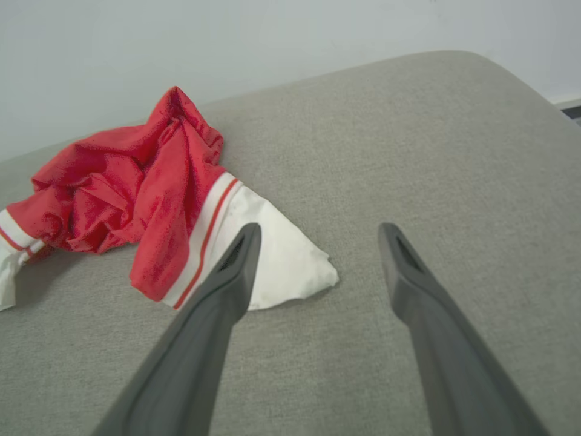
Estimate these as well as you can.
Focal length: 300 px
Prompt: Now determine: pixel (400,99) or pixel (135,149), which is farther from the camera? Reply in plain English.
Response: Pixel (400,99) is more distant.

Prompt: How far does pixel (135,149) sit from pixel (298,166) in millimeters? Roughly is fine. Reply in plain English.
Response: Around 145 mm, point to point.

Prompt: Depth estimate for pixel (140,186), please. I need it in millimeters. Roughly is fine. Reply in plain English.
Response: The depth is 267 mm.

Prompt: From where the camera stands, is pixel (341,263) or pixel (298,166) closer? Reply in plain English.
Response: Pixel (341,263) is closer.

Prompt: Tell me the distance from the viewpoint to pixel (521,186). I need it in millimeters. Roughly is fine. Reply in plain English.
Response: 216 mm, roughly.

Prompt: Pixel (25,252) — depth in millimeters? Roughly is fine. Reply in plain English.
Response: That's 237 mm.

